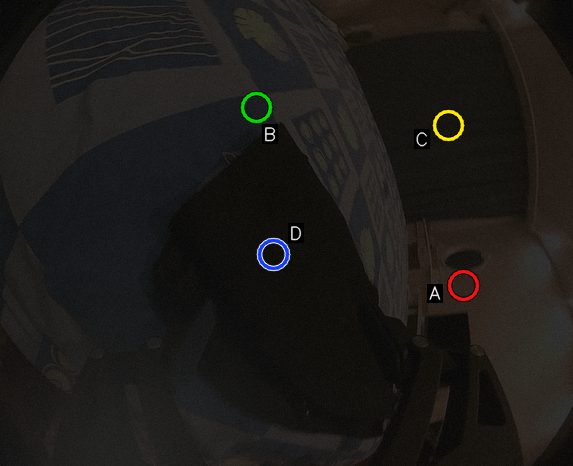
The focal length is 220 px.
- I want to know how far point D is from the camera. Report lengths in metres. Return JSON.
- {"estimate_m": 0.15}
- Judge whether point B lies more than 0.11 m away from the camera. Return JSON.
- {"estimate": true}
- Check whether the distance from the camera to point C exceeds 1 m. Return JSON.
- {"estimate": true}
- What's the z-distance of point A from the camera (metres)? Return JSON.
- {"estimate_m": 2.14}
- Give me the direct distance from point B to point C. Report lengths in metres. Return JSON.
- {"estimate_m": 3.14}
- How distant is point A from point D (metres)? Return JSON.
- {"estimate_m": 3.11}
